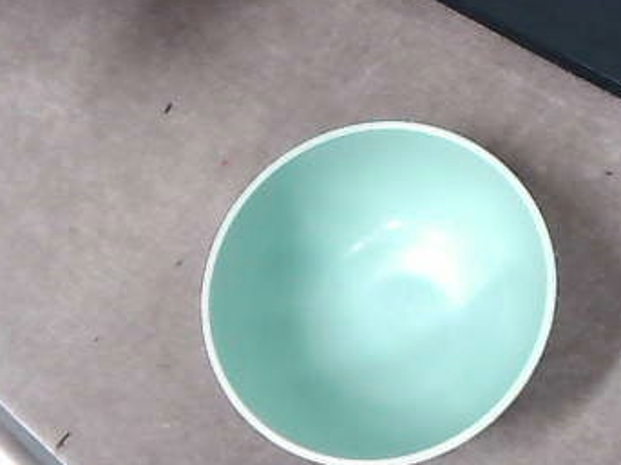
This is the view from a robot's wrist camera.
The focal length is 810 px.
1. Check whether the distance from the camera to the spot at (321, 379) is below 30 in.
yep
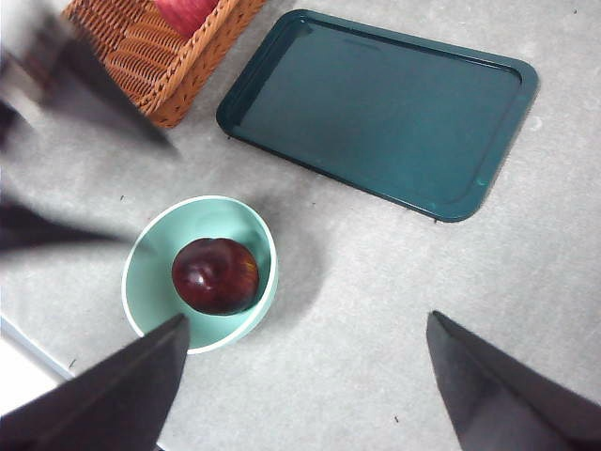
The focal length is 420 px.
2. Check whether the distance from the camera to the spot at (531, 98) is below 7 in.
nope
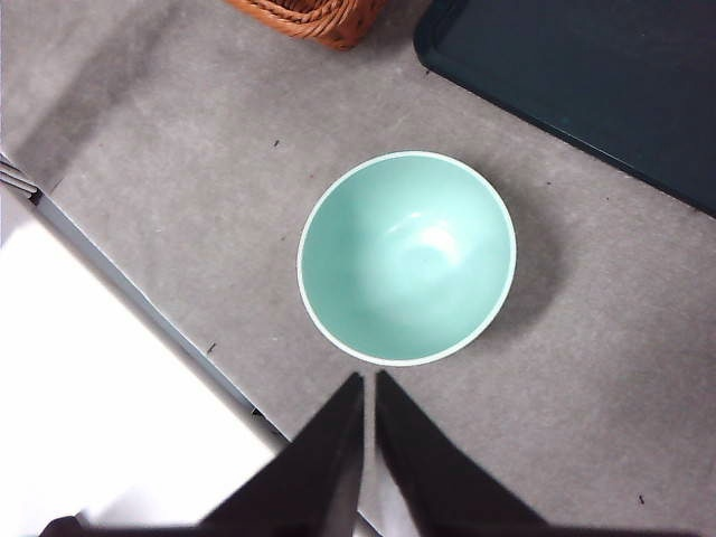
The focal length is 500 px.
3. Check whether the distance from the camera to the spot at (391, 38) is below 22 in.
yep
